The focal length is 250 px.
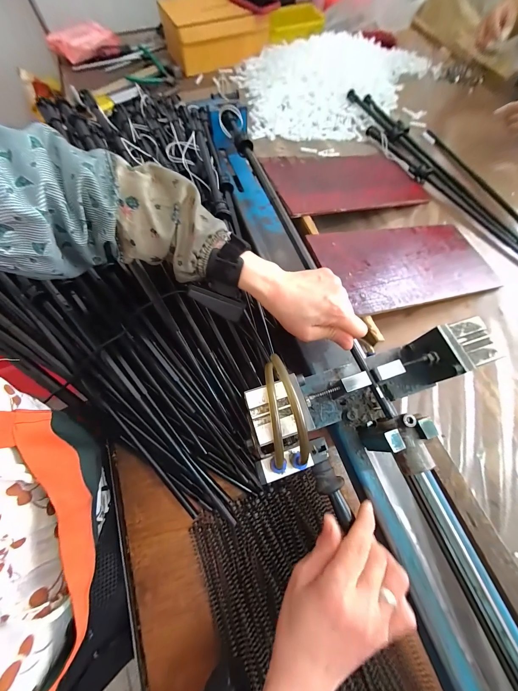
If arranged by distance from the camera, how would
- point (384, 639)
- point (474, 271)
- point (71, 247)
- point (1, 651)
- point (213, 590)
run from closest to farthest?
point (1, 651) < point (384, 639) < point (71, 247) < point (213, 590) < point (474, 271)

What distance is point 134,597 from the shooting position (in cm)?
30.0

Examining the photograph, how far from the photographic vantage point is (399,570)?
216 millimetres

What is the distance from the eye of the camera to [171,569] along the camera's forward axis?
12.14 inches

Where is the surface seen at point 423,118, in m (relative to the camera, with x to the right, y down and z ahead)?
(0.452, -0.622, 0.674)

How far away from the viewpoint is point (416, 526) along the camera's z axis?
327mm

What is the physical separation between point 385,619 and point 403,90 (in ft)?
3.77

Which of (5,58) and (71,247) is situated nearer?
(71,247)

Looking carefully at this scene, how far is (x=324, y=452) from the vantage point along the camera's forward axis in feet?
0.82

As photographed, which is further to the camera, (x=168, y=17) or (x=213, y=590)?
(x=168, y=17)

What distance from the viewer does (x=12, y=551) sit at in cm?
16.5

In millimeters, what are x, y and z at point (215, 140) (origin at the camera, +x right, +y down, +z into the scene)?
(-84, -399, 477)

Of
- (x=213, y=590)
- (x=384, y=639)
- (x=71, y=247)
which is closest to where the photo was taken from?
(x=384, y=639)

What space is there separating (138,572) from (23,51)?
1354 mm

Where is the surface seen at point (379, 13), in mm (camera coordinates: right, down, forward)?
(353, -974, 720)

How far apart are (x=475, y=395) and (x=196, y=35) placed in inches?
43.92

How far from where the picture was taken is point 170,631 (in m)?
0.29

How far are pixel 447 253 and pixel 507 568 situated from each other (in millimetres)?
482

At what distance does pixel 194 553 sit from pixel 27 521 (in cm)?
21.5

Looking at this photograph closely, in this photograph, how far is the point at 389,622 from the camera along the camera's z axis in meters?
0.20

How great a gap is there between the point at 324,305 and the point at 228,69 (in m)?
0.97

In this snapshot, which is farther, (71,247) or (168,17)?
(168,17)

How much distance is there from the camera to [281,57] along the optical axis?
0.70 metres
